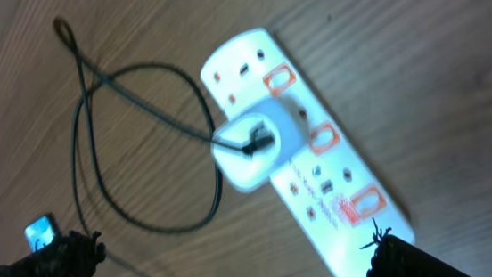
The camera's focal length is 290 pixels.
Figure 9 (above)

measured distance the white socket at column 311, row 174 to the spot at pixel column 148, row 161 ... 18.7 cm
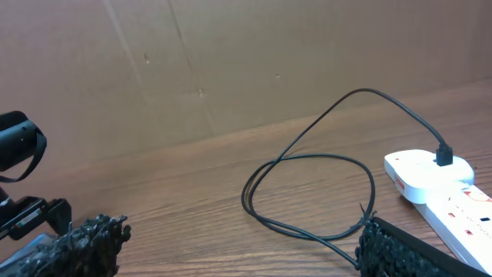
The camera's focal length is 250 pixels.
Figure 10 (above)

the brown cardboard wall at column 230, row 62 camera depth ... 58.3 cm
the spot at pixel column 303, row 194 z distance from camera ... 37.2 cm
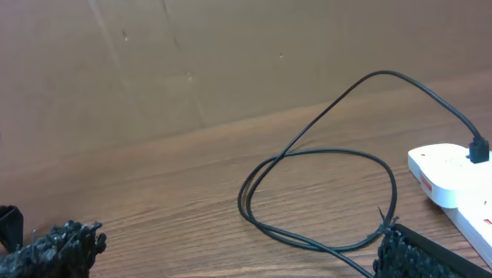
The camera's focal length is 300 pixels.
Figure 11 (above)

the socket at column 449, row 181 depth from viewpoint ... 27.5 cm
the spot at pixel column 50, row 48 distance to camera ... 60.2 cm
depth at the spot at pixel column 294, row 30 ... 56.1 cm
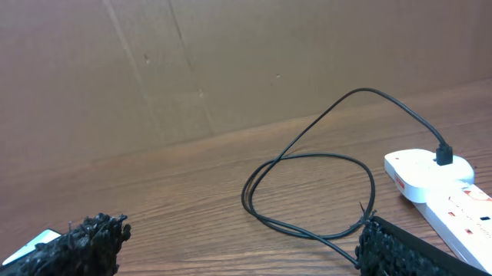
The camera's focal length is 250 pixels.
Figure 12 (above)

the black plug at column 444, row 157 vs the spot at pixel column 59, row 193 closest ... the black plug at column 444, row 157
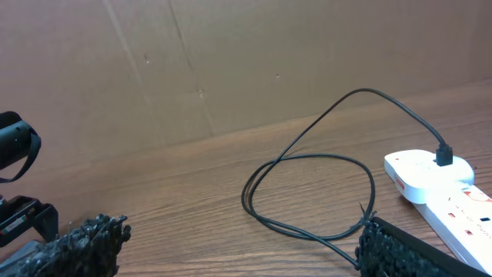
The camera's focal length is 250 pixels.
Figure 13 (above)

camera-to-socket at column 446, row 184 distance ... 25.8 cm
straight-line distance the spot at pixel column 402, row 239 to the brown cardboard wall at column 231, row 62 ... 55.4 cm
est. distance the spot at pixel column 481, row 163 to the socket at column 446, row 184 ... 13.5 cm
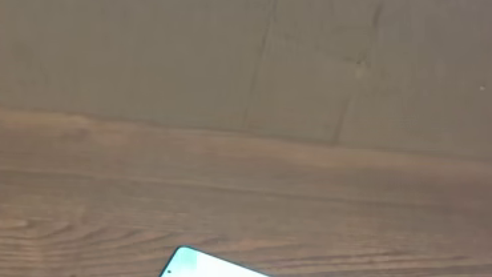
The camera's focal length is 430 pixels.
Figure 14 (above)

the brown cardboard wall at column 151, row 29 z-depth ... 56.9 cm
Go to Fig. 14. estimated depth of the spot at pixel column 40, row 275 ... 31.1 cm
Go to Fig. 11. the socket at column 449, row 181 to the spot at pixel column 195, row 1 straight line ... 49.0 cm
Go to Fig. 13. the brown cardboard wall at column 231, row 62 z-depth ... 58.2 cm
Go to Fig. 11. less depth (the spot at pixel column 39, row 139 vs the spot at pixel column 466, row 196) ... the spot at pixel column 466, row 196
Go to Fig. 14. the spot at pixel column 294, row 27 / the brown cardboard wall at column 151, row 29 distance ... 19.2 cm
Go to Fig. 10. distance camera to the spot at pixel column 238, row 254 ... 30.7 cm
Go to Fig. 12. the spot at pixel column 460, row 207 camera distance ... 25.5 cm
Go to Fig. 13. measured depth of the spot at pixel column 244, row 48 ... 56.7 cm
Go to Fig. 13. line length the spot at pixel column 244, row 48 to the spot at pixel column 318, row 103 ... 22.2 cm
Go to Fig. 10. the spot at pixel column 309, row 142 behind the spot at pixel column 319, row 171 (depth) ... 9.1 cm
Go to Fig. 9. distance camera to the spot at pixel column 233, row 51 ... 23.1 cm
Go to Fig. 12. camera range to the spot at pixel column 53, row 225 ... 47.6 cm
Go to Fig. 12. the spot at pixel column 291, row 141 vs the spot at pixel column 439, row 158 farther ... the spot at pixel column 291, row 141
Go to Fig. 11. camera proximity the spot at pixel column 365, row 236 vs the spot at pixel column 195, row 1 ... the spot at pixel column 365, row 236
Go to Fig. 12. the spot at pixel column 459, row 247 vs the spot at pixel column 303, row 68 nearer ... the spot at pixel column 459, row 247
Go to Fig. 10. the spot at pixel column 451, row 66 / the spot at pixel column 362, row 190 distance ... 42.6 cm
